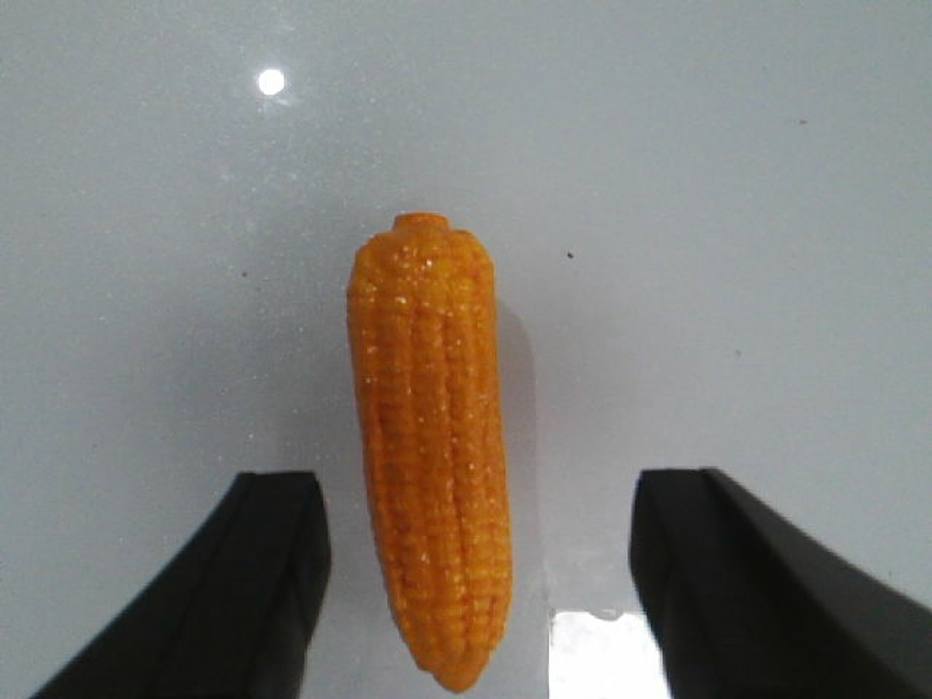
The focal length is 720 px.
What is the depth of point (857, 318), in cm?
24.1
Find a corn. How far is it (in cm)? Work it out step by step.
Location: (423, 284)
Edges: (366, 457), (502, 448)
Apparent size = sqrt((502 - 366)**2 + (457 - 448)**2) = 136 px
True size ~ 3.9 cm
Distance from the camera = focal length * true size / apparent size = 720 * 3.9 / 136 = 20.6 cm
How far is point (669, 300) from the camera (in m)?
0.24
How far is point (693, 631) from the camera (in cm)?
8.7
